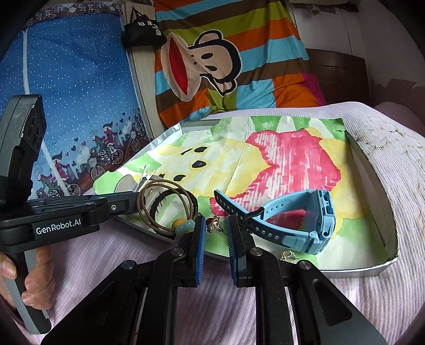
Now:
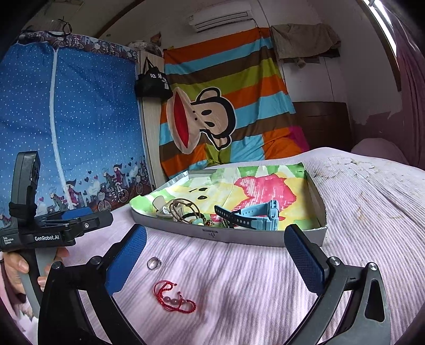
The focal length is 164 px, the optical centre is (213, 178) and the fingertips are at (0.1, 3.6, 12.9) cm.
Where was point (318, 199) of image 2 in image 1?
[374, 183]
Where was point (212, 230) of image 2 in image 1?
[211, 256]
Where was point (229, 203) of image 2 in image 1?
[240, 177]
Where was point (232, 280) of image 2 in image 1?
out of view
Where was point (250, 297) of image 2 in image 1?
out of view
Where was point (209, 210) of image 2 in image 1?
[209, 188]
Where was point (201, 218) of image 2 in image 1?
[193, 218]
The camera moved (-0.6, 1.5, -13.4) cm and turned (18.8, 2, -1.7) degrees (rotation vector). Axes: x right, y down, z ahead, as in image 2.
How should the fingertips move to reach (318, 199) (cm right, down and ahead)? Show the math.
Same point in image 1: (374, 183)
Lens distortion: too large to triangulate
Depth by eye ≈ 24.6 cm
Right of the camera ≈ 18.6 cm
Down from the camera ≈ 3.6 cm
Offset = (right, down, depth) - fingertips = (18.6, 3.6, 24.6) - (0.1, 3.6, 12.9) = (18.5, 0.0, 11.7) cm
Would closing now pinch that exact spot? no
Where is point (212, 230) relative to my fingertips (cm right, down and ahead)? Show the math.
Same point in image 1: (211, 256)
Lens distortion: small
With the camera's turn undone = (211, 256) rotated by (-18.8, -2, 1.7) degrees = (200, 338)
Disparity in y = 338 - 230 = 108 px
Pixels from centre = 338 - 178 = 160 px
Depth = (focal length * move down - pixels from centre * move ahead) / disparity = (164 * 1.5 - 160 * (-13.4)) / 108 = (246 - (-2144)) / 108 = 2390 / 108 = 22.1 cm
Right of the camera ≈ -0.2 cm
Down from the camera ≈ 7.3 cm
Offset = (right, down, depth) - fingertips = (-0.2, 7.3, 22.1) - (0.1, 3.6, 12.9) = (-0.3, 3.7, 9.2) cm
Would closing now pinch that exact spot? no
